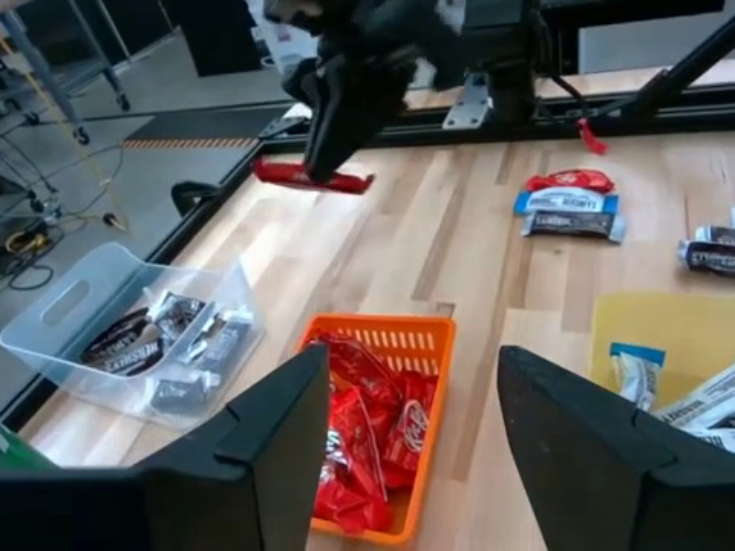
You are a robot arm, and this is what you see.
how to center the jaws on the piled red candy at pixel 382,407? left or right, up or down, how much
Report lengths in metres. Aligning the claw with the piled red candy at pixel 382,407 in the end effector's frame takes 0.003 meters to the left and 0.147 meters down.
Distance from the jaw tips to the orange basket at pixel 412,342 along the approach axis (metres)? Only counting the approach direction, the orange basket is forward of the fingertip plane by 0.231 meters.
Which way should the end effector shift to line up with the yellow bin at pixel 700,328, left or right? To grasp the yellow bin, the jaws have to slide right.
How much more forward travel do the fingers need to be level with the yellow bin (metres)? The forward distance from the fingertips along the approach axis to the yellow bin is 0.187 meters.
